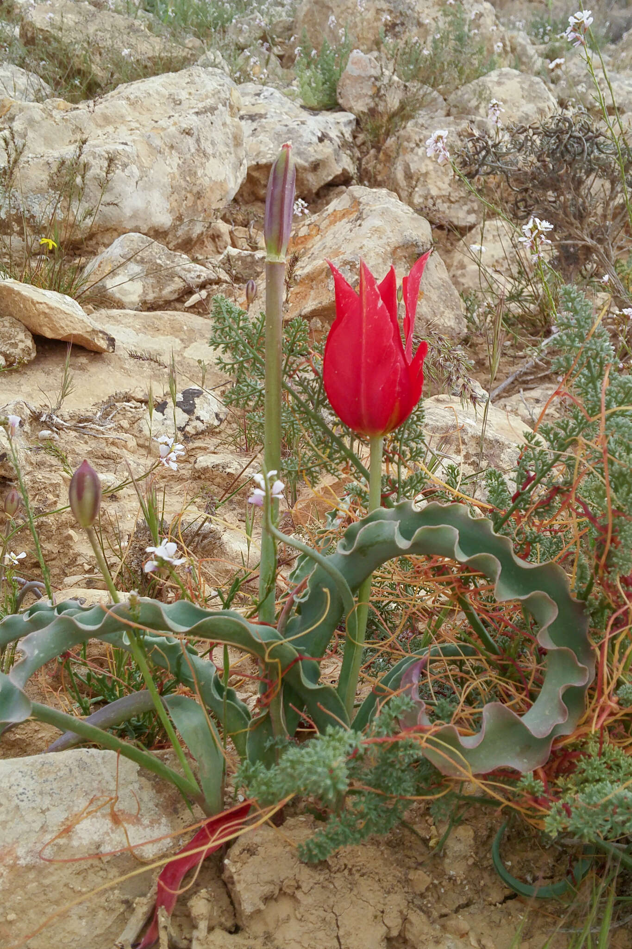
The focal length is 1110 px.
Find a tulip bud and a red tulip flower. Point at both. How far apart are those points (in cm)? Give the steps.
Tulip bud: at (279, 205), depth ~ 39.3 cm
Red tulip flower: at (374, 352), depth ~ 39.2 cm
Difference in the image plane ~ 6.2 cm
Depth difference = 39.3 - 39.2 = 0.1 cm
Straight-line distance = sqrt(difference in the image plane**2 + depth difference**2) = sqrt(6.2**2 + 0.1**2) = 6.2 cm
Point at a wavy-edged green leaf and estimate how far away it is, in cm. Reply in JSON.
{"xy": [508, 584], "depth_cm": 39.4}
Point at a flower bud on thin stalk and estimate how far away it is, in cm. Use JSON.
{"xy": [274, 349], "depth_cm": 40.0}
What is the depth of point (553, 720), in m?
0.374
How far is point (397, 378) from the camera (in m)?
0.395
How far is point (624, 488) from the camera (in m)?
0.388
